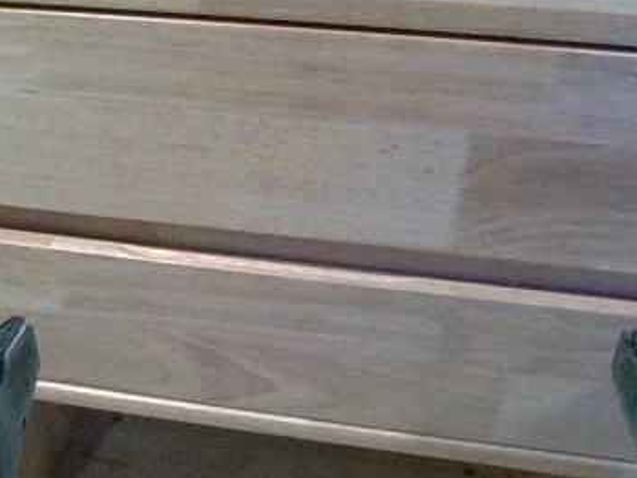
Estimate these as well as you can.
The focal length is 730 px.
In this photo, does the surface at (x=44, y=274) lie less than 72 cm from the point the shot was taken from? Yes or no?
yes
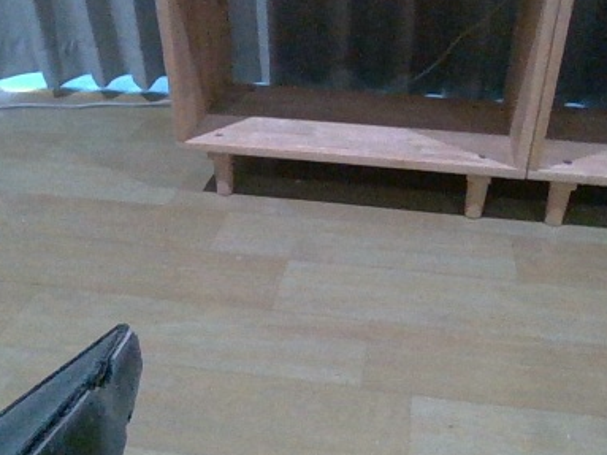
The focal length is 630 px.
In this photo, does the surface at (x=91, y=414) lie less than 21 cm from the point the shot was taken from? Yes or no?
yes
